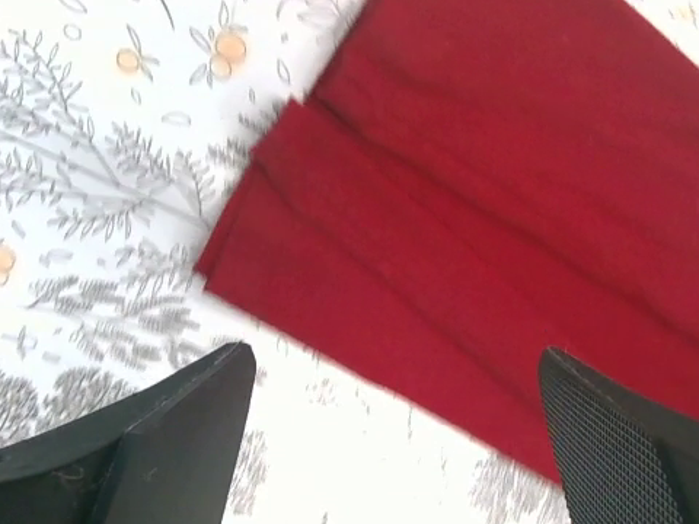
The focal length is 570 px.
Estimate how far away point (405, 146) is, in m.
0.27
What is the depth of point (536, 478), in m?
0.32
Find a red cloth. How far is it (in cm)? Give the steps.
Position in the image: (506, 179)
Endpoints: (490, 442), (696, 69)
Apparent size = √((696 − 490)² + (442 − 69)²) = 426 px
Actual size ≈ 23.3 cm
Depth = focal length × actual size / apparent size = 570 × 23.3 / 426 = 31.2 cm
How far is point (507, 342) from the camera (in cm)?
29.8
